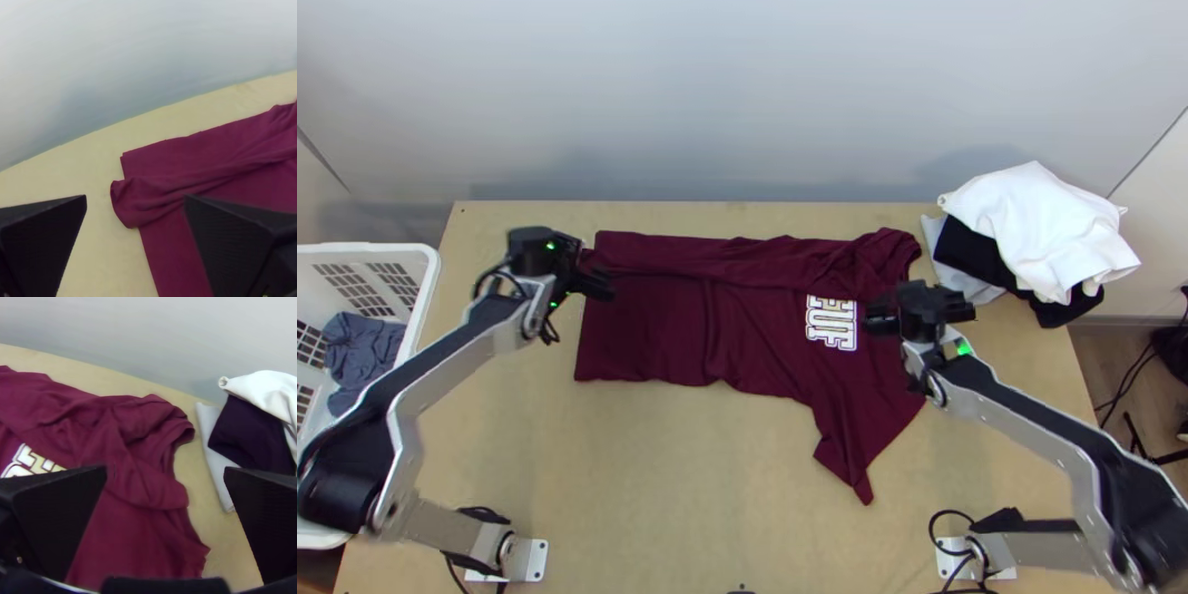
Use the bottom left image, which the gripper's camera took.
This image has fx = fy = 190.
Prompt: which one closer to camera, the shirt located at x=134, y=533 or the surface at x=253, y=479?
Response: surface at x=253, y=479

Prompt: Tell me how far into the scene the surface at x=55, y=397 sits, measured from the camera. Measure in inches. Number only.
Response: 9.6

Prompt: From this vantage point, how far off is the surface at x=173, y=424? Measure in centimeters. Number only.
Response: 28.1

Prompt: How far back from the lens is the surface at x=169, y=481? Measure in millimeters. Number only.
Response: 208

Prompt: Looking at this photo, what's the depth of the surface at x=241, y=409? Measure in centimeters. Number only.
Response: 25.0

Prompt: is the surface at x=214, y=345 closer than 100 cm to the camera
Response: yes

